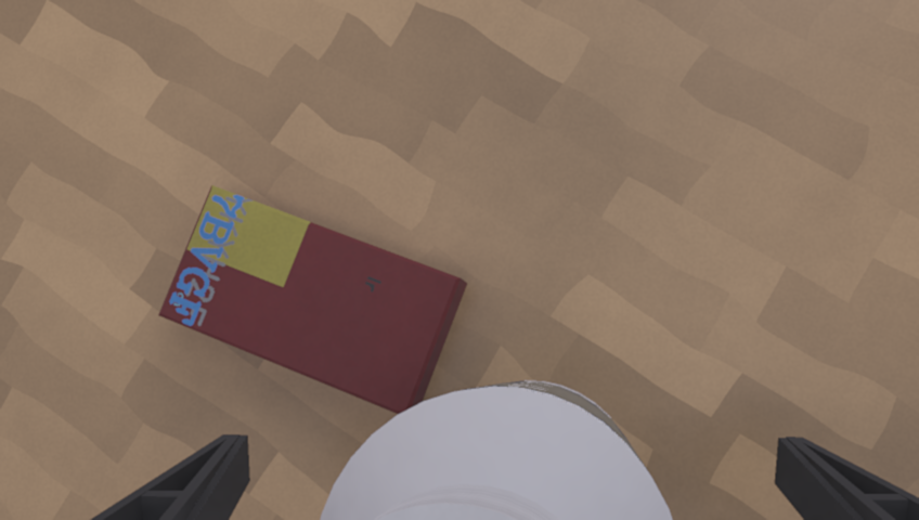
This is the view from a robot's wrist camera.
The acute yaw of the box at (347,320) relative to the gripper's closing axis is 21 degrees.
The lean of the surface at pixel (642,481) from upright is 26 degrees.
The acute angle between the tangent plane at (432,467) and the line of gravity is 26 degrees.
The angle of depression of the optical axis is 79 degrees.
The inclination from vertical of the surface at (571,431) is 26 degrees.
